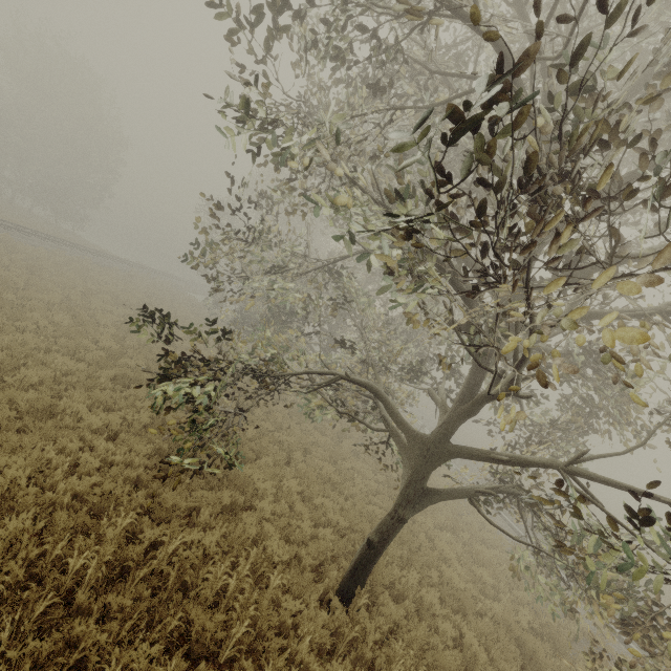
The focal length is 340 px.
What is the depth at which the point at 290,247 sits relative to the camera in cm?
878

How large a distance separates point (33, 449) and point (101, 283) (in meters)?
19.2

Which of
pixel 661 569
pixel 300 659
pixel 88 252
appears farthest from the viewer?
pixel 88 252

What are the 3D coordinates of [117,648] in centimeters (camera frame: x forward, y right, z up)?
(361, -234, -337)

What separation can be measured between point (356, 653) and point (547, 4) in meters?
13.0

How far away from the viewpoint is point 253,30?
16.1ft

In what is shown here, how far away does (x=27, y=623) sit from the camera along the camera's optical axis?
12.4 ft

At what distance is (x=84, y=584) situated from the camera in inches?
172

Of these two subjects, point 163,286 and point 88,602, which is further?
point 163,286

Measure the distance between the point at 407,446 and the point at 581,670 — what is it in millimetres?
4753

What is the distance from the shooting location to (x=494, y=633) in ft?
24.9

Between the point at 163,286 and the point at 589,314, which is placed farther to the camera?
the point at 163,286

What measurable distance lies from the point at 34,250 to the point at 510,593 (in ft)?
92.6

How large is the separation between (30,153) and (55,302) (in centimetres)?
2921

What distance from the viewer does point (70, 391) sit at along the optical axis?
855 cm

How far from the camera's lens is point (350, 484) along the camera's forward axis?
37.6 ft

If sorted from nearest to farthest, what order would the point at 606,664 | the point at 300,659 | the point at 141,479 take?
the point at 300,659 → the point at 141,479 → the point at 606,664

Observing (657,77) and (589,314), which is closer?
(657,77)

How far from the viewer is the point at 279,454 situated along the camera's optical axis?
10430 mm

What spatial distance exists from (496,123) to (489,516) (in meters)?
18.8

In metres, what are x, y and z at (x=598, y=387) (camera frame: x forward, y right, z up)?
(7.47, 5.85, -1.16)

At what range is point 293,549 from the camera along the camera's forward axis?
7.01m

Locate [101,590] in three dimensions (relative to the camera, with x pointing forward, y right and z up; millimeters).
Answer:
(4594, -3208, -3496)
